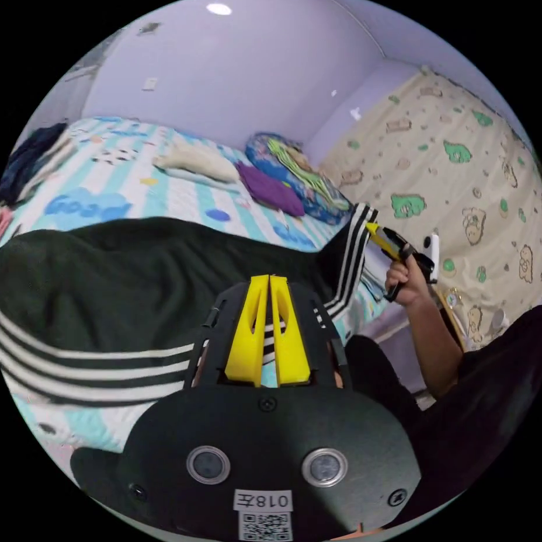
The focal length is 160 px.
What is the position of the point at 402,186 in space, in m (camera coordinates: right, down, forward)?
(1.029, -0.674, 0.948)

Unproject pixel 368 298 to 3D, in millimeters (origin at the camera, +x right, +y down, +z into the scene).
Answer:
(537, 150, 806)

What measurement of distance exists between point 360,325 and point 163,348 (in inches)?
27.34

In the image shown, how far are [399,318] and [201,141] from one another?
225.8 cm

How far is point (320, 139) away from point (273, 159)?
864 millimetres

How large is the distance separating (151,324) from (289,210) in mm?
853

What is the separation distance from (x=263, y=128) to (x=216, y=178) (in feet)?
4.380

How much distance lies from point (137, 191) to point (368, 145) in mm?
1776

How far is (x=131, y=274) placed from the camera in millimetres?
222

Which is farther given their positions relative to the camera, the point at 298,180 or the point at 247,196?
the point at 298,180

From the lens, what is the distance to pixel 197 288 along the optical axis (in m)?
0.297

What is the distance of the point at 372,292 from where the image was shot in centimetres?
86.2

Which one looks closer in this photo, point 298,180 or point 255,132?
point 298,180

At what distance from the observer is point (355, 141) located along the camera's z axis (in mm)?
1195

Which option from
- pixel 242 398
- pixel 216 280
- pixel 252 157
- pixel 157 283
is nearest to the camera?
pixel 242 398

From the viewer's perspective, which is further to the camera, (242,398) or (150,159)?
(150,159)

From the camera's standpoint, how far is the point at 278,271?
1.573 feet

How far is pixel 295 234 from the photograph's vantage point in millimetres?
794

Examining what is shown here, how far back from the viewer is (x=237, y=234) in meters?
0.510

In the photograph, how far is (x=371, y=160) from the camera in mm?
1117

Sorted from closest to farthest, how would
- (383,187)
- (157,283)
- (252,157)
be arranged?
(157,283) → (383,187) → (252,157)

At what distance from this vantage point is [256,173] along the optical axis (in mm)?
879

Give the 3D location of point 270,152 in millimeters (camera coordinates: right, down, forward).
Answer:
(-9, -1095, 1292)
